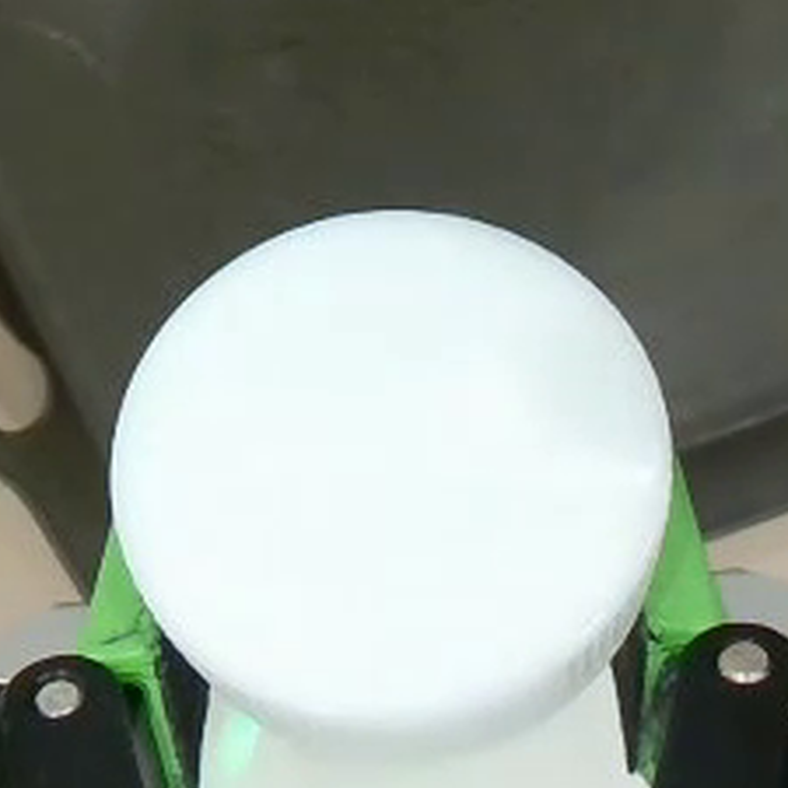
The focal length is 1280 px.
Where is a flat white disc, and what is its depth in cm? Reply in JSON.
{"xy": [394, 467], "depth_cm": 10.9}
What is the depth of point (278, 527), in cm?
10.7
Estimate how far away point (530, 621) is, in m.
0.101
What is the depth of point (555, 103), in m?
0.338
